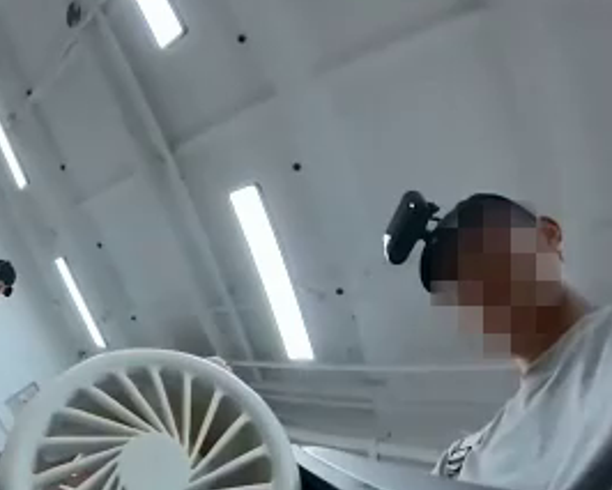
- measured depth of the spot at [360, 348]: 3.3 m
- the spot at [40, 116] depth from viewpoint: 3.3 m
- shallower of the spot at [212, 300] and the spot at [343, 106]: the spot at [343, 106]
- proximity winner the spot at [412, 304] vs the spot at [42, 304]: the spot at [412, 304]
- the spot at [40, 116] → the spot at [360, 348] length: 4.5 m
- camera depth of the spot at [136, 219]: 3.5 m
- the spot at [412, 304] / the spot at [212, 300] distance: 1.8 m
